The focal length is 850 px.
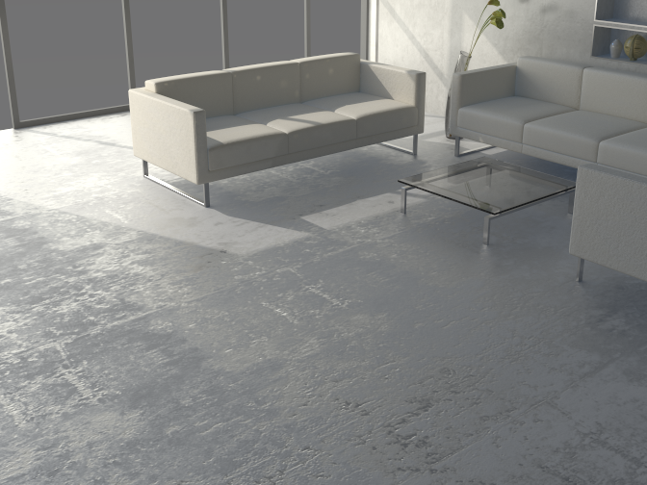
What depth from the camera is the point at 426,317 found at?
3766mm

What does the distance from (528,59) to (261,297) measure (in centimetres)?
318

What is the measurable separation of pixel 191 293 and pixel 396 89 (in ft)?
8.90

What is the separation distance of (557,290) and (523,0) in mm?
3055

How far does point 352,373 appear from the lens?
3327mm

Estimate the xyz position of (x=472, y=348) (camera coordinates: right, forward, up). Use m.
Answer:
(0.61, 3.50, -0.43)

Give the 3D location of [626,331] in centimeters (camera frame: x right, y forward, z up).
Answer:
(129, 363, -38)

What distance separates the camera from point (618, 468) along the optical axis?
2.78 meters

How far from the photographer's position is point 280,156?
532 cm

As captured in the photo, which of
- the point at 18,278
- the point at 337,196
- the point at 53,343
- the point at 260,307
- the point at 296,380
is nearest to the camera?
the point at 296,380

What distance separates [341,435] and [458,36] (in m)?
4.65

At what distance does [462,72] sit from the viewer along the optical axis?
5.91 m

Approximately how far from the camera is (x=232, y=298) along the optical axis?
394cm

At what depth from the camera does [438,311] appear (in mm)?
3816

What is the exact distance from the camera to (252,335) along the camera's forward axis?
3.62 metres

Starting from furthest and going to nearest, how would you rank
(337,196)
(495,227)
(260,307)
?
1. (337,196)
2. (495,227)
3. (260,307)

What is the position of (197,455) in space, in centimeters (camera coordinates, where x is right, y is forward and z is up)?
(-41, 286, -70)

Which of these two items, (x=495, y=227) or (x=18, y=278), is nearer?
(x=18, y=278)

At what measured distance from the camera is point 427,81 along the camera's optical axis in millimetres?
7239

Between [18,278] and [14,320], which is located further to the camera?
[18,278]

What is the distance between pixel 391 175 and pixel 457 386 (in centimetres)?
262

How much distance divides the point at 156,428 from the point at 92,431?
0.22m

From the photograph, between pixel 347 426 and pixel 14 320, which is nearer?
pixel 347 426
